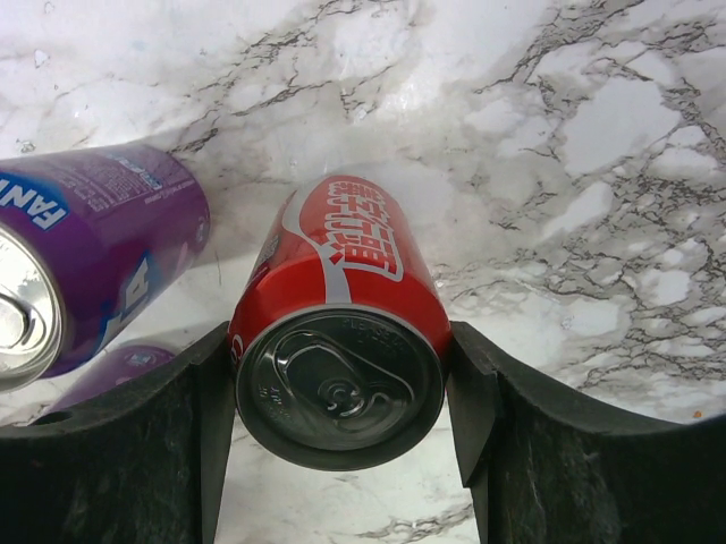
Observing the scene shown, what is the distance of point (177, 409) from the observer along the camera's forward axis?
0.088m

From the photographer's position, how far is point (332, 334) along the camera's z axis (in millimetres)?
109

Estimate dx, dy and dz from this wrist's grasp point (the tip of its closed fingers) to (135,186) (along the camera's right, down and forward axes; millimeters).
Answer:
(-75, -49, 9)

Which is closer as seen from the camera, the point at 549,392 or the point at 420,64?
the point at 549,392

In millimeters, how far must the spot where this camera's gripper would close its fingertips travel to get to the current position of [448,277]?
105

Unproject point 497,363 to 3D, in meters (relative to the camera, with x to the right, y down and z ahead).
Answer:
(0.031, 0.021, 0.103)

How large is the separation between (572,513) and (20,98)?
25.8 centimetres

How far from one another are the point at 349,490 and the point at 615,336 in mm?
187

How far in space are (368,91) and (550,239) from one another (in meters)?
0.120

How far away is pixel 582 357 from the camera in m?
0.259

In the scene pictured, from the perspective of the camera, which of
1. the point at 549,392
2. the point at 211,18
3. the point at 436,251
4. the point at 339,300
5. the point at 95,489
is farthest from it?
the point at 436,251

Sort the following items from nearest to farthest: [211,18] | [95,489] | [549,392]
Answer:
1. [95,489]
2. [549,392]
3. [211,18]

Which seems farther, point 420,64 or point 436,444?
point 436,444

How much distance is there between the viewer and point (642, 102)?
213mm

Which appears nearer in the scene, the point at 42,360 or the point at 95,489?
the point at 95,489

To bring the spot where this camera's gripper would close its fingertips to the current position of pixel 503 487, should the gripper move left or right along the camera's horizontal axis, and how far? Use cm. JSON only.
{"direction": "right", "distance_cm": 3.3}

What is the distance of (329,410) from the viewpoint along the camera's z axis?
0.118m

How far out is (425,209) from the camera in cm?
22.6

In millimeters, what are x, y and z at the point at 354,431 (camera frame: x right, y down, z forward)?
(-3, 43, 121)

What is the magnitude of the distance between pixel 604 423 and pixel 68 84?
0.242m

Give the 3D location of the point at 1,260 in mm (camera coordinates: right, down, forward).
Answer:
(-90, -3, 109)

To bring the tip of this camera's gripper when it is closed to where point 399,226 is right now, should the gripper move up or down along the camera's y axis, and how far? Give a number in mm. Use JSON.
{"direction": "up", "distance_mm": 37}

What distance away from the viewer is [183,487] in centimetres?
9.1

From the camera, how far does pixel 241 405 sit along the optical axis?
0.381ft

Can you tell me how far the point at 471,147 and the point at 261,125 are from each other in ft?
0.332

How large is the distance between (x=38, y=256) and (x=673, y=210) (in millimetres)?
274

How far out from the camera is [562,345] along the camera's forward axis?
0.839 ft
